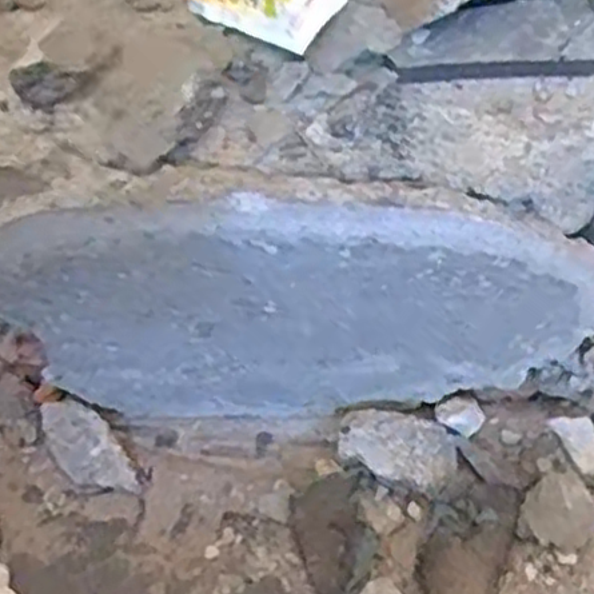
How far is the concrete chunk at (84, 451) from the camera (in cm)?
43.0
